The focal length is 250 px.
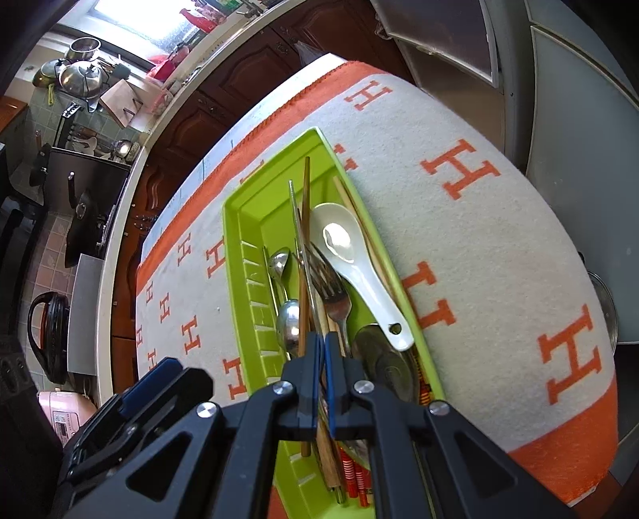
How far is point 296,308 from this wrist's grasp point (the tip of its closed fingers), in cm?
5.9

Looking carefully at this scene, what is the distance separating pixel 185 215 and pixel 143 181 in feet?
1.985

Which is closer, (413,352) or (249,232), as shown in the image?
(413,352)

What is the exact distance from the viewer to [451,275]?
0.137m

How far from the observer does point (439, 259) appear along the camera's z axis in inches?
5.66

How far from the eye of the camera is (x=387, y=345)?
13.5 centimetres

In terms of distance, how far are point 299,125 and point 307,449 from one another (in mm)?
336

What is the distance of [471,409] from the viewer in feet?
0.355

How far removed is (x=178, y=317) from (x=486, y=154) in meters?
0.414

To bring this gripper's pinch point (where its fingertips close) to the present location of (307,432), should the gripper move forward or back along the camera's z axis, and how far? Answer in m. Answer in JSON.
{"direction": "back", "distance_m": 0.066}

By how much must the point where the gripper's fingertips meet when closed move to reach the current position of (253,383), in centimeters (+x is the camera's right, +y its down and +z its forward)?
(-4.6, 3.7, 2.0)

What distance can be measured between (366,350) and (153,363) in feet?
1.364

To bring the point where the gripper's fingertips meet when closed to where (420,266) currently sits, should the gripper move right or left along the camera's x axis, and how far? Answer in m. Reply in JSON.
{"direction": "right", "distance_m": 0.064}

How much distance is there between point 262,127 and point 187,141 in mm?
796

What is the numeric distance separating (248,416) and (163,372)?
10.9 cm

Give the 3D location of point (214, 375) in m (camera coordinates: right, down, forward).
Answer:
(-0.119, 0.114, 0.241)

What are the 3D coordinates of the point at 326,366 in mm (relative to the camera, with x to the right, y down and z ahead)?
(2, 37, 94)

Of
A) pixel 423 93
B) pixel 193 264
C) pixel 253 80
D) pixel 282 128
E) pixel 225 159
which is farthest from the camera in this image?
pixel 253 80

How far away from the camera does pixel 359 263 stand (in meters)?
0.161

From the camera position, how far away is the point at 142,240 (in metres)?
0.645

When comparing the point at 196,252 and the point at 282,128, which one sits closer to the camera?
the point at 282,128

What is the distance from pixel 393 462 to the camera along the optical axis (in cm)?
4.4

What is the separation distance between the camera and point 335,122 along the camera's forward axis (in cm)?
23.0

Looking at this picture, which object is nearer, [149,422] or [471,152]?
[149,422]

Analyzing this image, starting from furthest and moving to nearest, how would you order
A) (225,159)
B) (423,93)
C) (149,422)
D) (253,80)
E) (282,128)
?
(253,80)
(225,159)
(282,128)
(423,93)
(149,422)

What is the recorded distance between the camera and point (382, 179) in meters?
0.181

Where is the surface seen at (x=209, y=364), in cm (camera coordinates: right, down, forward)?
(-12.8, 10.3, 24.9)
